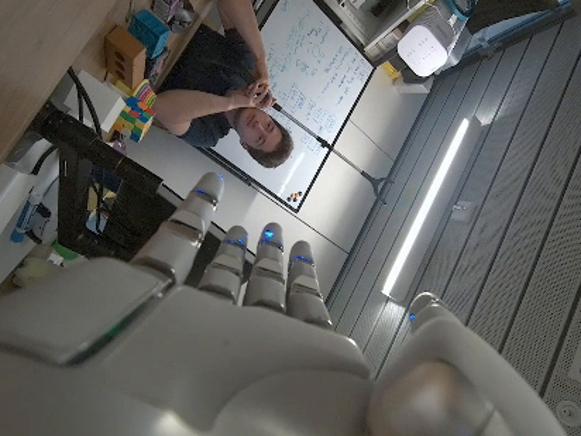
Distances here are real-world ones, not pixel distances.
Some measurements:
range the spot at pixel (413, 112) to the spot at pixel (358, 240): 1.18 meters
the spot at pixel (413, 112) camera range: 2.71 meters
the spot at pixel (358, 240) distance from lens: 2.54 meters
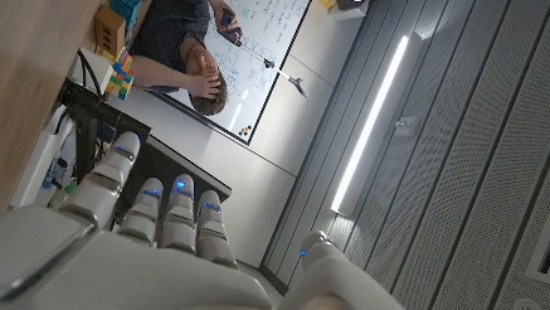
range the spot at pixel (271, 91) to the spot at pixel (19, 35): 2.07 meters
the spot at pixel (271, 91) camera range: 2.30 meters
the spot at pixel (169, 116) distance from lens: 2.11 meters
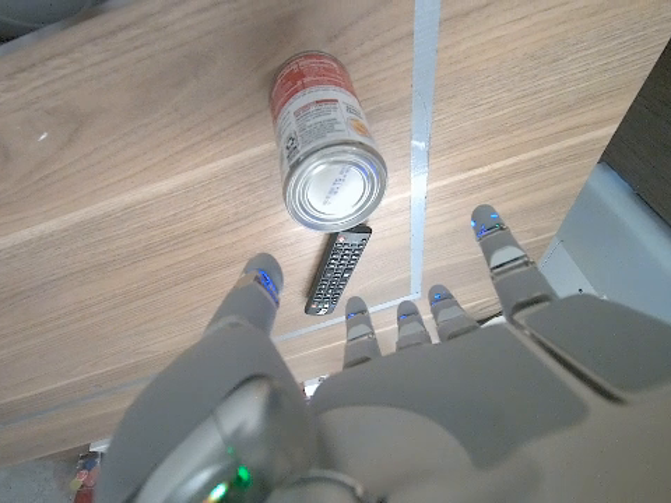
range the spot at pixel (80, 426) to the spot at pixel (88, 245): 0.65 meters
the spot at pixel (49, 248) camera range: 0.30 meters
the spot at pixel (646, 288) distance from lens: 1.42 meters
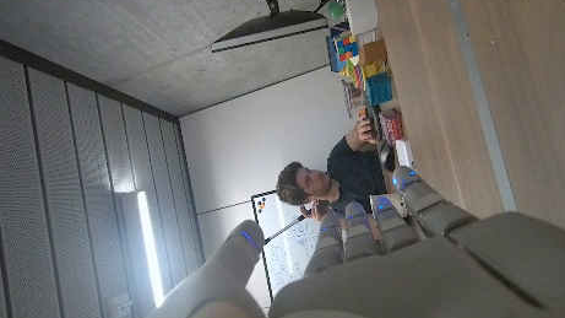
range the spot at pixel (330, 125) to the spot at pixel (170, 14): 1.39 meters
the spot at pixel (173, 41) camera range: 1.67 meters
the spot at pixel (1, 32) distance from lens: 1.33 meters
